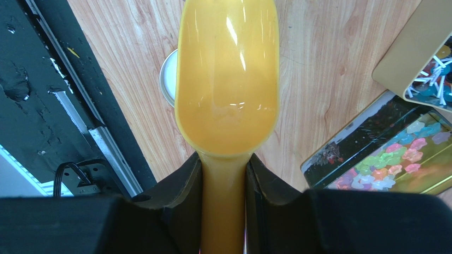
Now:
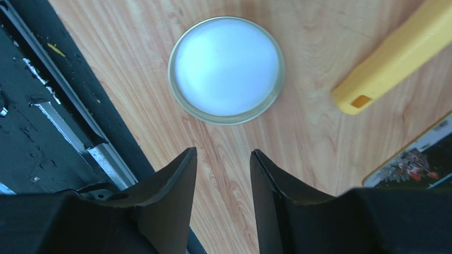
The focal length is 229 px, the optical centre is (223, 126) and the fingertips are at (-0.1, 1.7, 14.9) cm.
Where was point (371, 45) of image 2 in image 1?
[300, 68]
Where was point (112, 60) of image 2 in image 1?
[117, 64]
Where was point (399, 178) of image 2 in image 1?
[322, 163]
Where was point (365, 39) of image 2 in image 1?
[296, 64]
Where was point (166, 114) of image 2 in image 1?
[155, 106]
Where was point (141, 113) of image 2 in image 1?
[135, 104]
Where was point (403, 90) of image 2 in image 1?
[323, 99]
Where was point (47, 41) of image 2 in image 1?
[67, 45]
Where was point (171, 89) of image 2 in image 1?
[160, 89]
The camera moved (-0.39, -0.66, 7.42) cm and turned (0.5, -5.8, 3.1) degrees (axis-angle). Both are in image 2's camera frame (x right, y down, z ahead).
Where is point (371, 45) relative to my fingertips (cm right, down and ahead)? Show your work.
In image 1: (300, 68)
Lens distortion: small
Corrected for the turn = (300, 68) rotated by (-0.5, 5.8, -3.1) degrees = (323, 63)
Shift in x = 323 - 371 = -48 px
Pixels from centre = 323 - 223 = 100 px
Depth = (focal length * move right - pixels from centre * move ahead) / shift = (229 * (-0.39) - 100 * 7.42) / (-48) = (-89.31 - 742) / (-48) = -831.31 / (-48) = 17.3 cm
Right of the camera ≈ 11.4 cm
Down from the camera ≈ -6.2 cm
From the fingertips = (right, down, depth) - fingertips = (11.4, -6.2, 17.3) - (-0.1, 1.7, 14.9) = (11.5, -7.9, 2.4) cm
Between the fingers? no
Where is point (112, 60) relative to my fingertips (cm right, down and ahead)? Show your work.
In image 1: (117, 64)
Lens distortion: small
Corrected for the turn = (117, 64) rotated by (-0.5, 5.8, -3.1) degrees = (141, 74)
Shift in x = 141 - 112 = 29 px
Pixels from centre = 141 - 223 = -82 px
Depth = (focal length * move right - pixels from centre * move ahead) / shift = (229 * (-0.39) - (-82) * 7.42) / 29 = (-89.31 - (-608.44)) / 29 = 519.13 / 29 = 17.9 cm
Right of the camera = (x - centre x) * depth / focal length = (112 - 223) * 17.9 / 229 = -8.7 cm
Down from the camera = (y - centre y) * depth / focal length = (60 - 126) * 17.9 / 229 = -5.2 cm
From the fingertips = (right, down, depth) - fingertips = (-8.7, -5.2, 17.9) - (-0.1, 1.7, 14.9) = (-8.6, -6.9, 3.0) cm
Between the fingers? no
